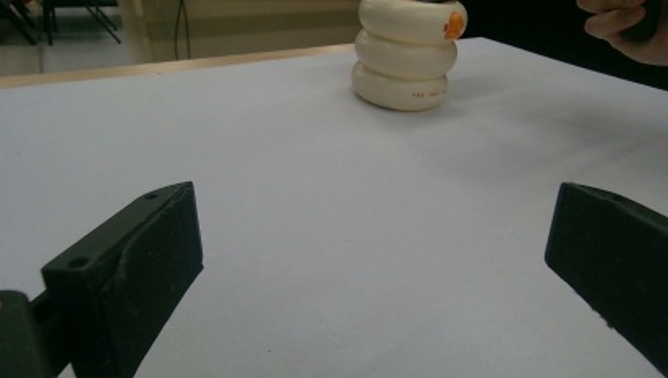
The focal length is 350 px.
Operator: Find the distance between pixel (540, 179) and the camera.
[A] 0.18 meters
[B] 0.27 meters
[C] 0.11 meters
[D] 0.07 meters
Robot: [B] 0.27 meters
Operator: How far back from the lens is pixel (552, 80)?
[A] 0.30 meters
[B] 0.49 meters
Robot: [B] 0.49 meters
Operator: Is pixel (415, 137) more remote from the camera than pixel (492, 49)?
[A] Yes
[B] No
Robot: [B] No
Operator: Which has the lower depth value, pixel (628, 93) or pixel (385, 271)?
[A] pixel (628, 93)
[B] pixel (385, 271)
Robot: [B] pixel (385, 271)
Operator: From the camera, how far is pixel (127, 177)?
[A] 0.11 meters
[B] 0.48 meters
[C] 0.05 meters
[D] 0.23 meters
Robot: [D] 0.23 meters
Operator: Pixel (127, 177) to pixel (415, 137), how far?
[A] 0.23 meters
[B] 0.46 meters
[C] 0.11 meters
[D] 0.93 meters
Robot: [A] 0.23 meters
